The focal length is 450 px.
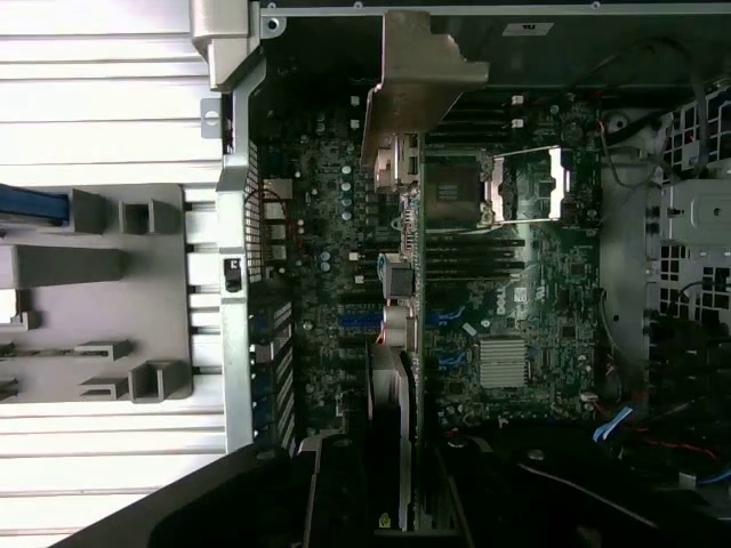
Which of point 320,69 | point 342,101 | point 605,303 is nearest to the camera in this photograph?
point 320,69

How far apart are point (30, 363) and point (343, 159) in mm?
357

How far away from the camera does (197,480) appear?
0.291ft

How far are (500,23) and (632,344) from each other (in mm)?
322

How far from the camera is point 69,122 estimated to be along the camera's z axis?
42.4 centimetres

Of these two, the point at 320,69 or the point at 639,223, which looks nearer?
the point at 320,69

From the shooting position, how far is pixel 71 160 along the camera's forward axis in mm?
426

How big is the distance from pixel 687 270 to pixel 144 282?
49.5 cm

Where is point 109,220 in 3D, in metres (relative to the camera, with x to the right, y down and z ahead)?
(-0.243, -0.056, 0.424)

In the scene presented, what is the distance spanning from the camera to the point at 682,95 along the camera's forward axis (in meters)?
0.402

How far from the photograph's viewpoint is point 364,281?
1.319 feet

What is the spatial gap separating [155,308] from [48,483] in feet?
0.687

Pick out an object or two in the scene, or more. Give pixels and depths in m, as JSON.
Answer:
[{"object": "motherboard", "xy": [514, 297], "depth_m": 0.417}, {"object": "gpu", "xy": [400, 287], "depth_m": 0.143}, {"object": "finned heatsink", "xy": [501, 361], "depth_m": 0.415}, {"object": "socket", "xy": [520, 184], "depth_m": 0.410}]

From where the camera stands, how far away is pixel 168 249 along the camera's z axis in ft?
1.398

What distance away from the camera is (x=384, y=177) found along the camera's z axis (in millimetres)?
151

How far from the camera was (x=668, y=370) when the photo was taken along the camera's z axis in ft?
1.177

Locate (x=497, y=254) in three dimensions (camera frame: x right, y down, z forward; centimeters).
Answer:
(12.2, -2.3, 41.2)

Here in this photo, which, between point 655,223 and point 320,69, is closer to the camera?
point 320,69
